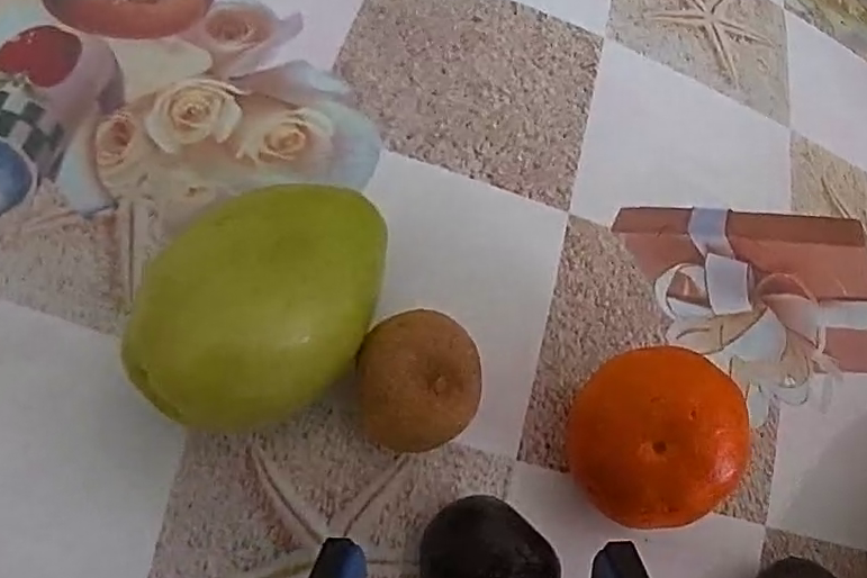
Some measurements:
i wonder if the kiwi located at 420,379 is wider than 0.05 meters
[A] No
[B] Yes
A
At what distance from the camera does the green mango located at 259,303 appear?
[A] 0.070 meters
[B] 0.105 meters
B
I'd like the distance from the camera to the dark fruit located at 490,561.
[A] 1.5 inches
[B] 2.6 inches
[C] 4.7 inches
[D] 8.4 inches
C
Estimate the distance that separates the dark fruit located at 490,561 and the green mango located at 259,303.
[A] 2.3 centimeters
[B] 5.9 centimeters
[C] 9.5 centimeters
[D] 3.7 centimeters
B
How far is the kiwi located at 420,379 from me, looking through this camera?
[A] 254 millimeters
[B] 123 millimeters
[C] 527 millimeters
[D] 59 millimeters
B
